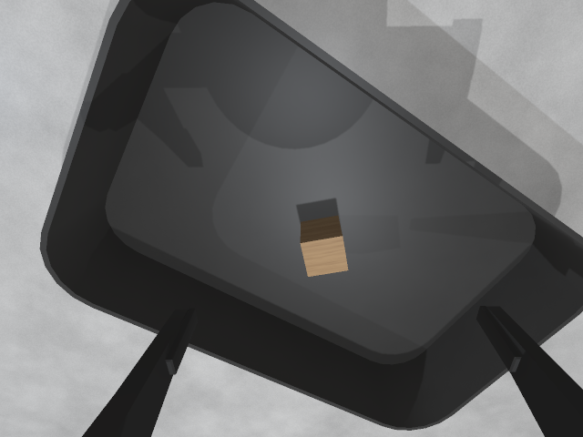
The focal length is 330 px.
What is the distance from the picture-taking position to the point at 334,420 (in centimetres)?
27.9

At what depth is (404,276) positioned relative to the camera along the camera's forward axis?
0.209m

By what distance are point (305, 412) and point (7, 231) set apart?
25.0cm

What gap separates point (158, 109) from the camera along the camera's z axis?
17.1 centimetres

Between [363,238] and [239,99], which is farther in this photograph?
[363,238]

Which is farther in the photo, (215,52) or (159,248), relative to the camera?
(159,248)

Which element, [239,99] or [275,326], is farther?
[275,326]

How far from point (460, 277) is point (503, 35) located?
0.139 m

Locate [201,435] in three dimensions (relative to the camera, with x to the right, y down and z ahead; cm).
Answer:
(-7.8, 19.1, 29.3)

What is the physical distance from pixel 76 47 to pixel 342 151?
0.138 metres

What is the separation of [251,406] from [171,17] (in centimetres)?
27.5

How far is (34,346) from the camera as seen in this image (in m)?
0.251

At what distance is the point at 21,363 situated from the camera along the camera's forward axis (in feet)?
0.852

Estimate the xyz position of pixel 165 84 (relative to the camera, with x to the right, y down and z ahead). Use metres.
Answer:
(-0.061, -0.066, 0.165)

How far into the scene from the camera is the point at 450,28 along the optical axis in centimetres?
15.1

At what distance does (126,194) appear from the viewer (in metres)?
0.192

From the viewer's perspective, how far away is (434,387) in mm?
213
